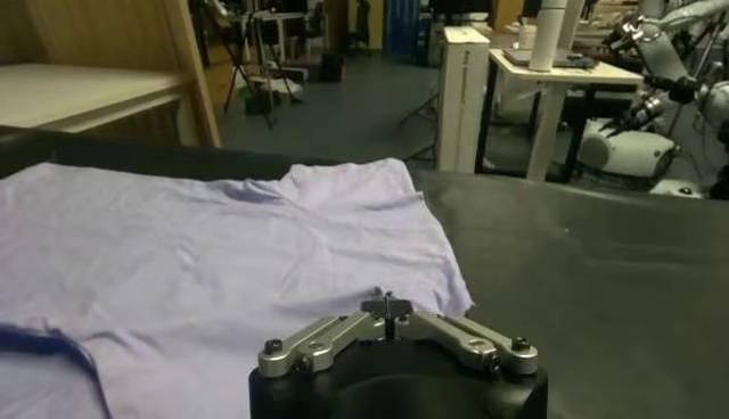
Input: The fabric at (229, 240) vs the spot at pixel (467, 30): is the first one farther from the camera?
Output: No.
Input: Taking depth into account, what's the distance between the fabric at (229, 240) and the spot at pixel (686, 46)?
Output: Around 2887 millimeters.
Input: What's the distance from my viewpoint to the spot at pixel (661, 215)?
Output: Around 403 millimeters.
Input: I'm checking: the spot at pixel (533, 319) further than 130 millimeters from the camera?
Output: Yes.
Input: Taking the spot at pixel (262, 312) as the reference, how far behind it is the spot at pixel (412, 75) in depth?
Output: Around 4879 millimeters.
